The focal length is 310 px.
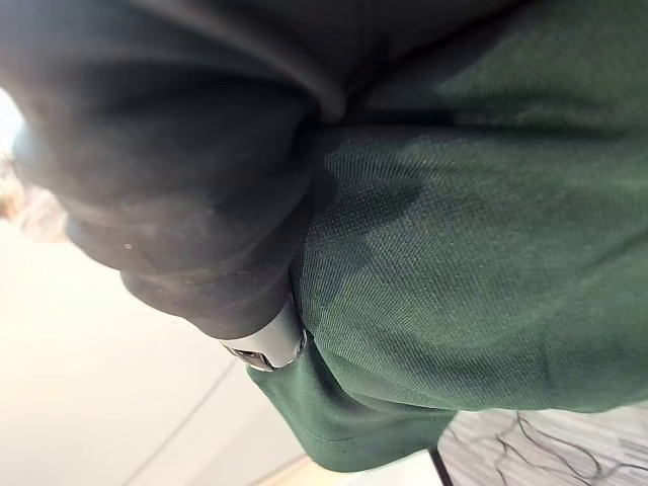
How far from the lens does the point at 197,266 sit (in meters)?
0.070

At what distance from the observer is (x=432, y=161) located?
0.054m

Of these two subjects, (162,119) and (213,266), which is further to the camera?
(213,266)

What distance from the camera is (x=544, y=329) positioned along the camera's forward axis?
65 mm

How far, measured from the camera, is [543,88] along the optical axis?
0.047 meters

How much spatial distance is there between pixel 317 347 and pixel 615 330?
7.4 cm

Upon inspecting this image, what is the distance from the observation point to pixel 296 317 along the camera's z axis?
0.092m

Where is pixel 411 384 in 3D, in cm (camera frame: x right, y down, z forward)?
(2.6, 3.6, 8.4)

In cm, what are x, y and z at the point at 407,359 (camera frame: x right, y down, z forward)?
(2.3, 2.7, 7.8)

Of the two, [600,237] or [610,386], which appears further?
[610,386]

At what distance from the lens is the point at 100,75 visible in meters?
0.041

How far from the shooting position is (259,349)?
95 millimetres

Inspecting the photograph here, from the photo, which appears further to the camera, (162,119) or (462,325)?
(462,325)

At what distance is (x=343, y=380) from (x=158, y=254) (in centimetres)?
6.2

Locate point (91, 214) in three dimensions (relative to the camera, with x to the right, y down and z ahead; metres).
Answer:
(-0.044, -0.008, 0.060)

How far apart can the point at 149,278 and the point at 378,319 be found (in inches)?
2.21

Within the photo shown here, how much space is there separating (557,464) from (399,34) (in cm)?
126.2

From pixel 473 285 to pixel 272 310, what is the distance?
0.164 ft

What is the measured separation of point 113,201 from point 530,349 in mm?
100

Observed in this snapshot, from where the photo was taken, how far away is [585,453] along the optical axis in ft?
2.561

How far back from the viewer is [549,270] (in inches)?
2.56
